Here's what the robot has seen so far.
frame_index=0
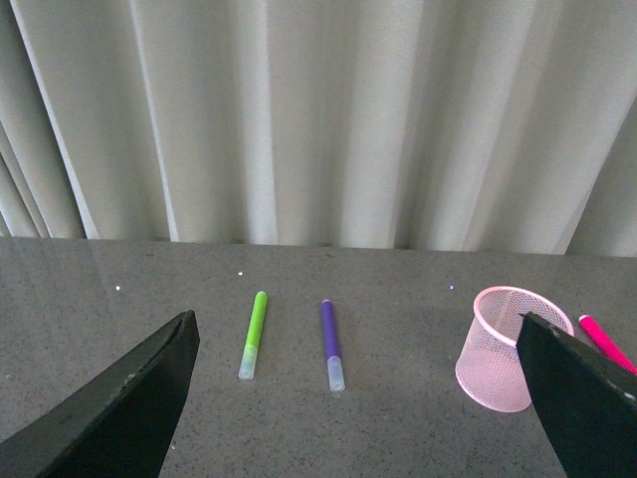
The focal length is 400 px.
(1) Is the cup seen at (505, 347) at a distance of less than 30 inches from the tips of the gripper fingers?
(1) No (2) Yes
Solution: 2
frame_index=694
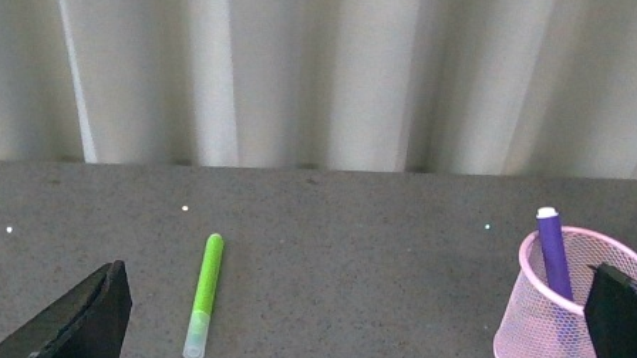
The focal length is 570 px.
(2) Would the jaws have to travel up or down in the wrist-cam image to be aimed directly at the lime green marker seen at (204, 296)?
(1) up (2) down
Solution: 2
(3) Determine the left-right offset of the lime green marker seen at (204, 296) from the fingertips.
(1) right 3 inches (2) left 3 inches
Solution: 2
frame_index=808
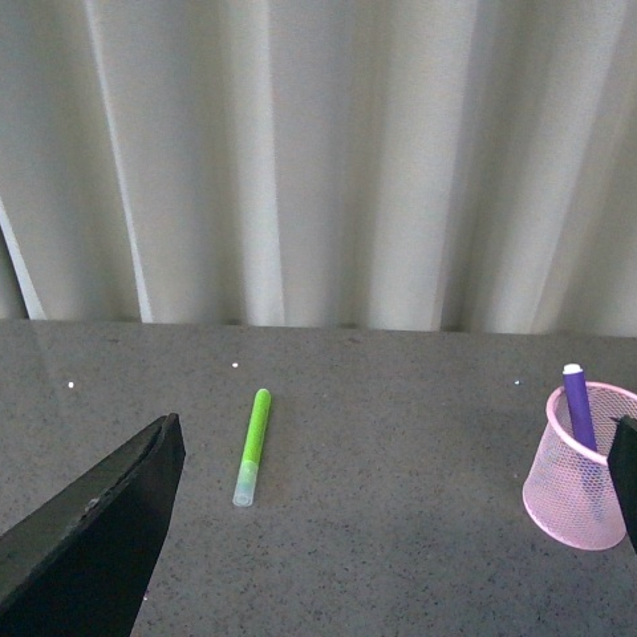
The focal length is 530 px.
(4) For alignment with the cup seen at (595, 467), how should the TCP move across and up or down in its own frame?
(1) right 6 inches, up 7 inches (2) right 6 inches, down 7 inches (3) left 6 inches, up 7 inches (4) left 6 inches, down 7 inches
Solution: 2
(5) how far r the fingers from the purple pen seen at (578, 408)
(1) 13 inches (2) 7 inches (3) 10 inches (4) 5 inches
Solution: 1
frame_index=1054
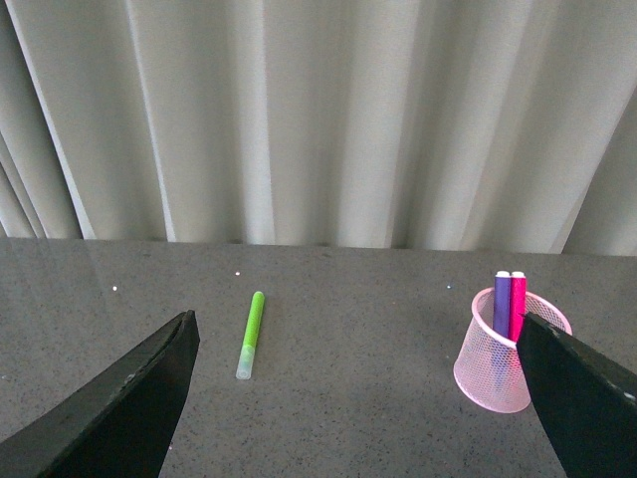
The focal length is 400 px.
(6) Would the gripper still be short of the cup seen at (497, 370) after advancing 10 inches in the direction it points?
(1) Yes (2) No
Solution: 2
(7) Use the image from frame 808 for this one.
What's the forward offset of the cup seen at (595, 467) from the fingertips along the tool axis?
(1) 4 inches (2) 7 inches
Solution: 2
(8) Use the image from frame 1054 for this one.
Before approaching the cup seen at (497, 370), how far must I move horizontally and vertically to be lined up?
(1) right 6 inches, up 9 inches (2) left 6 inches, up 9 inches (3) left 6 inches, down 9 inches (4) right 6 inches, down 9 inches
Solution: 4
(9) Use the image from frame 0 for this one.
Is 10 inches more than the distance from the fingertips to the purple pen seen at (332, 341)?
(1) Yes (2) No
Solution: 2
